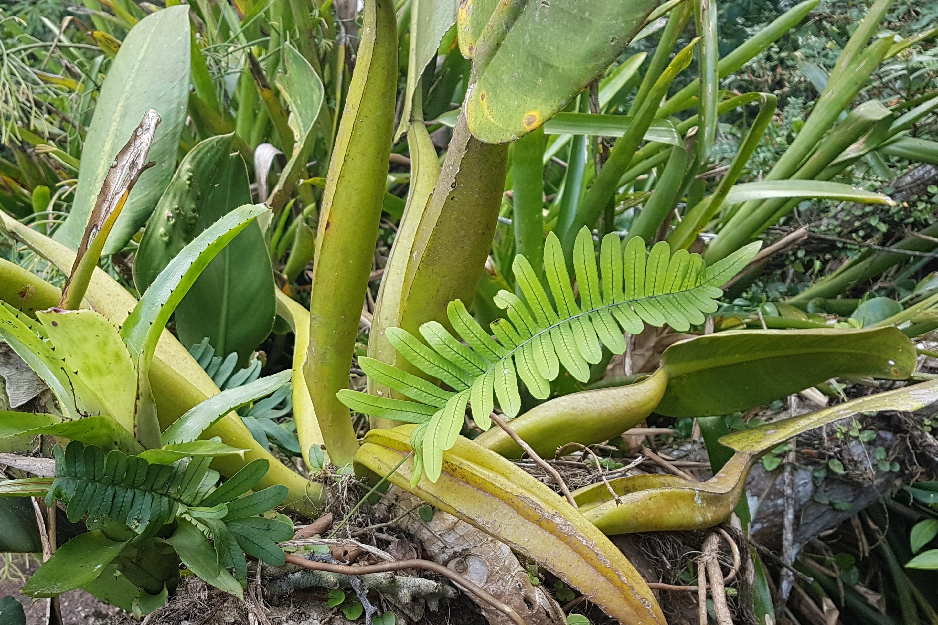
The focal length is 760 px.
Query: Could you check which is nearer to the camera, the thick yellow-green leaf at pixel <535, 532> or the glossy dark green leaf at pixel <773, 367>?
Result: The thick yellow-green leaf.
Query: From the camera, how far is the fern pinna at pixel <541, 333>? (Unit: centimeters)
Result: 41.9 centimeters.
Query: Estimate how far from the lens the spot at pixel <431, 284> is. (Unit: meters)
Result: 0.504 meters.
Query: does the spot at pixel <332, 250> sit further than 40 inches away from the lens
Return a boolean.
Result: False
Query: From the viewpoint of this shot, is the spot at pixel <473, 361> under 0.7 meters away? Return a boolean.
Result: True
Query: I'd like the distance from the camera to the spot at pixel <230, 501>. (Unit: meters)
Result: 0.424 meters.
